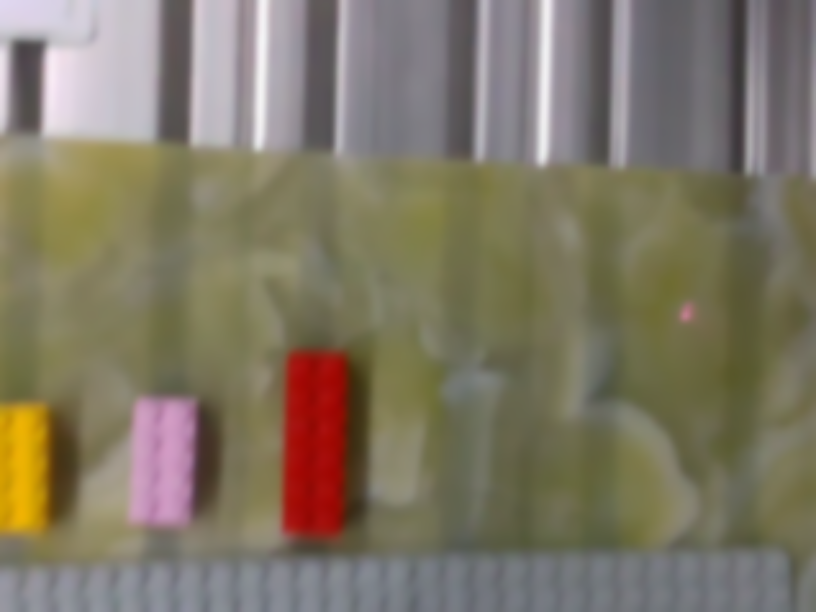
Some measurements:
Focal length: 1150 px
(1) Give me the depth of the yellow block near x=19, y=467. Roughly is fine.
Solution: 29cm
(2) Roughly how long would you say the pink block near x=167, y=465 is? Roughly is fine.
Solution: 3cm
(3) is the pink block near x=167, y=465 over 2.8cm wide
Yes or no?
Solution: no
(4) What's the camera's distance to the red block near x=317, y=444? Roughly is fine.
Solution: 30cm
